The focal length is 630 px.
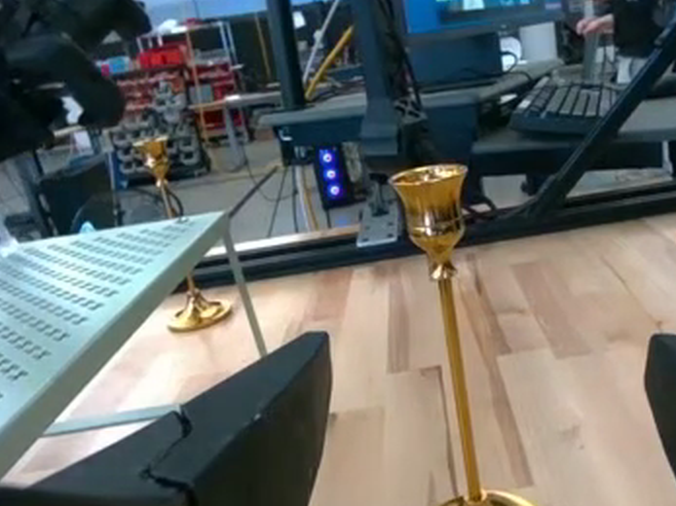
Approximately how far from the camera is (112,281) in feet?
0.970

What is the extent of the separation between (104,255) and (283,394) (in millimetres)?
282

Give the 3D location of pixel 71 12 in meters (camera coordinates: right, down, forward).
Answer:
(-0.160, -0.146, 0.408)

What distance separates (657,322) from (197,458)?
45.3cm

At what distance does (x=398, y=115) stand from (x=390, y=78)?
0.133 feet

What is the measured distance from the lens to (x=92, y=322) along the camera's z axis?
25.3 centimetres

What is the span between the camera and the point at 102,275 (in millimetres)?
308

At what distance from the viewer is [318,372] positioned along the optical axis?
98 millimetres

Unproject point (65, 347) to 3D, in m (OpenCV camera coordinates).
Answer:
(-0.094, 0.033, 0.236)

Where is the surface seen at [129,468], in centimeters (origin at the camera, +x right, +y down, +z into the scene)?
(-2.0, 2.1, 6.5)

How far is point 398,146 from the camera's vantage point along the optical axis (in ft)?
2.296

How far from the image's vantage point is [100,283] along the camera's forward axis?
299 mm

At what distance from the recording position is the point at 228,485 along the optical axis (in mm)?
69

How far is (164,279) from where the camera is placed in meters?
0.296

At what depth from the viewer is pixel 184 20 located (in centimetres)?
363.3

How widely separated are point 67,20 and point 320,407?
0.383 m
